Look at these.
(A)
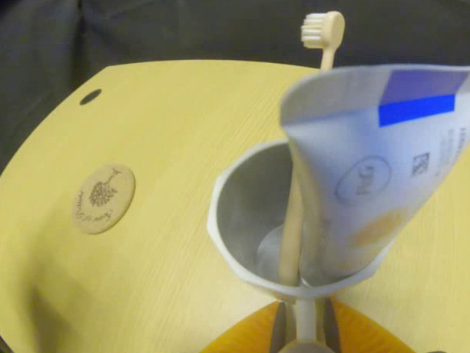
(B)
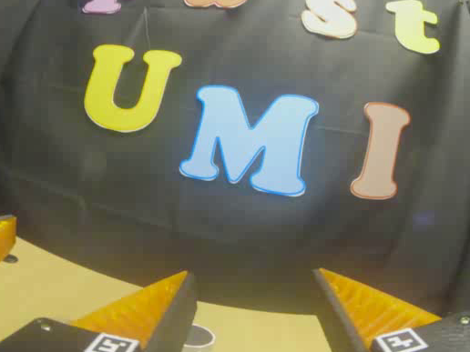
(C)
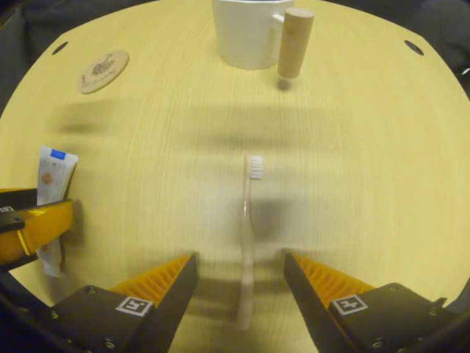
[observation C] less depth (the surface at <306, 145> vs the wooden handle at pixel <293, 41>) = The wooden handle at pixel <293, 41>
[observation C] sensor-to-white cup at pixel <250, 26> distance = 13.7 centimetres
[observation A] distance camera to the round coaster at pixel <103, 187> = 26.1 centimetres
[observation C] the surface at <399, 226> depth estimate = 15.0 centimetres
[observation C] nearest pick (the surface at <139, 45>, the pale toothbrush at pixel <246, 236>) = The pale toothbrush at pixel <246, 236>
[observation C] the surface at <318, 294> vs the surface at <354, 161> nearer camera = The surface at <318, 294>
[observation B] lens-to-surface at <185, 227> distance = 80.2 centimetres
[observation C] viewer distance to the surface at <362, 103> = 18.1 centimetres
